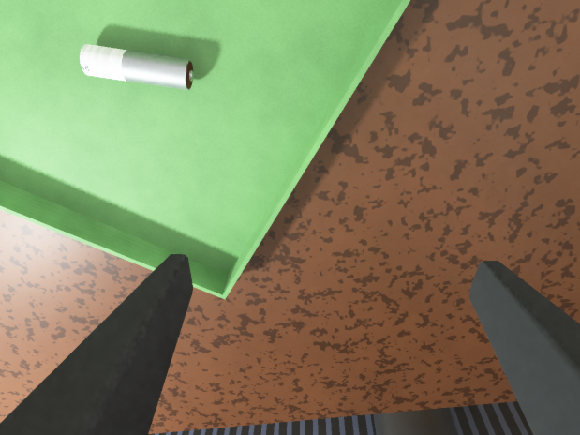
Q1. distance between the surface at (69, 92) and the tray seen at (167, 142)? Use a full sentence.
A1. The segment joining the surface at (69, 92) and the tray seen at (167, 142) has a length of 5.4 cm.

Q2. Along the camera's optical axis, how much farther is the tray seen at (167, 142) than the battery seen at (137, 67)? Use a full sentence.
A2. Measured from the camera, the tray seen at (167, 142) sits behind the battery seen at (137, 67) by 3.4 cm.

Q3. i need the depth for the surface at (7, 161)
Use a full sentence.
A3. From where the picture was taken, the surface at (7, 161) is about 21.9 cm away.

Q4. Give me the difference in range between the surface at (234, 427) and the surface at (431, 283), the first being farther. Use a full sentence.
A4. Taking the surface at (431, 283) as the reference, the surface at (234, 427) is farther away by 26.8 cm.

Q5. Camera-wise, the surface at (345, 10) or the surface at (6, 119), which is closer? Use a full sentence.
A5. Comparing the surface at (345, 10) and the surface at (6, 119), the smaller distance from the camera belongs to the surface at (345, 10).

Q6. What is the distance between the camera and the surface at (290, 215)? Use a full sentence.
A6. From the lens, the surface at (290, 215) is about 23.5 cm away.

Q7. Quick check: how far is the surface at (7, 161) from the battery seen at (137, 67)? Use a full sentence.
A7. Measured point to point, the surface at (7, 161) and the battery seen at (137, 67) are 11.2 cm apart.

